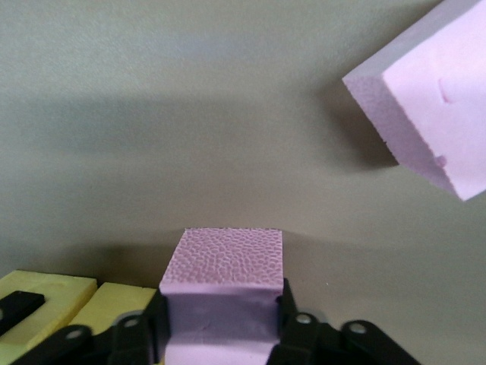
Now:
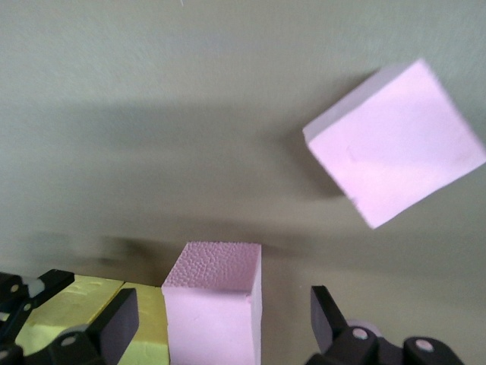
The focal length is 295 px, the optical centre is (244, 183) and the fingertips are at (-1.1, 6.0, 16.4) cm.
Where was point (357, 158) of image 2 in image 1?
[452, 95]
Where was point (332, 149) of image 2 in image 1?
[417, 81]
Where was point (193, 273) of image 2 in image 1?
[200, 264]
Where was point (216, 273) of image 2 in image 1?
[230, 264]
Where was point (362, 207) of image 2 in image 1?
[450, 171]
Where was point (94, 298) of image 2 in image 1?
[57, 302]
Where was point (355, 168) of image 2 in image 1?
[446, 111]
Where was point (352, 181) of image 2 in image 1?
[440, 131]
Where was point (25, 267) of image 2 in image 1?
out of view
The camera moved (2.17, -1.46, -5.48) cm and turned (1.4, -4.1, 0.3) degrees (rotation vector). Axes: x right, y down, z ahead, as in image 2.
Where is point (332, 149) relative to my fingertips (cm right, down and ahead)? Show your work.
Match in image 1: (417, 81)
Lens distortion: small
With the camera's turn undone = (417, 81) rotated by (-1.4, 4.1, -0.3) degrees = (444, 84)
Parallax in x = 444 − 332 = 112 px
Pixels from centre = 444 − 244 = 200 px
Depth = (focal length × move right − pixels from centre × move ahead) ÷ parallax = (295 × 2.17 − 200 × (-5.48)) ÷ 112 = (640.15 − (-1096)) ÷ 112 = 1736.15 ÷ 112 = 15.5 cm
Right of the camera = (x − centre x) × depth ÷ focal length = (332 − 244) × 15.5 ÷ 295 = 4.6 cm
Down from the camera = (y − centre y) × depth ÷ focal length = (149 − 183) × 15.5 ÷ 295 = -1.8 cm
Offset = (right, down, depth) − fingertips = (4.6, -1.8, 15.5) − (-1.1, 6.0, 16.4) = (5.7, -7.8, -0.9) cm
Between the fingers? no
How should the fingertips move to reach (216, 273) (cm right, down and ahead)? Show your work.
Match in image 1: (230, 264)
Lens distortion: small
With the camera's turn undone = (230, 264) rotated by (-1.4, 4.1, -0.3) degrees = (252, 272)
Parallax in x = 252 − 216 = 36 px
Pixels from centre = 252 − 244 = 8 px
Depth = (focal length × move right − pixels from centre × move ahead) ÷ parallax = (295 × 2.17 − 8 × (-5.48)) ÷ 36 = (640.15 − (-43.84)) ÷ 36 = 683.99 ÷ 36 = 19.0 cm
Right of the camera = (x − centre x) × depth ÷ focal length = (216 − 244) × 19.0 ÷ 295 = -1.8 cm
Down from the camera = (y − centre y) × depth ÷ focal length = (273 − 183) × 19.0 ÷ 295 = 5.8 cm
Offset = (right, down, depth) − fingertips = (-1.8, 5.8, 19.0) − (-1.1, 6.0, 16.4) = (-0.7, -0.2, 2.6) cm
Between the fingers? no
